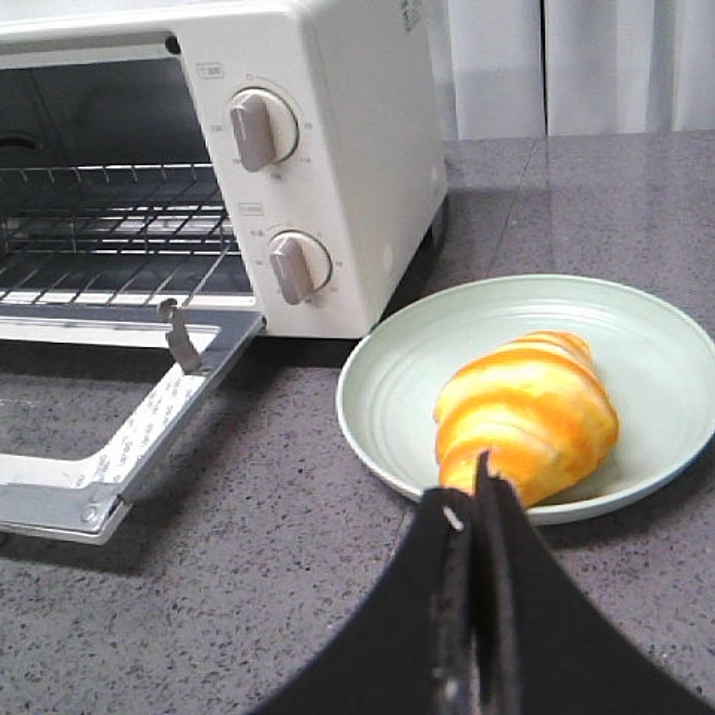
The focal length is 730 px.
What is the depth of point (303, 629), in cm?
29.6
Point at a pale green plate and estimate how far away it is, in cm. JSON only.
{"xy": [660, 365], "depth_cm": 39.7}
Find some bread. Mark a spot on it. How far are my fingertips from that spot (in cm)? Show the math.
Where the fingertips would meet: pixel (474, 541), depth ≈ 11.7 cm
Bread: pixel (531, 402), depth ≈ 30.2 cm
Ahead = object depth − fingertip depth = 30.2 − 11.7 = 18.5 cm
Right of the fingertips ≈ 2.8 cm
Down from the fingertips ≈ -0.6 cm
Total distance = √(ahead² + right² + down²) = √(18.5² + 2.8² + (-0.6)²) = 18.7 cm
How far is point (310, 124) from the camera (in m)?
0.348
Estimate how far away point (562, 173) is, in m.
0.656
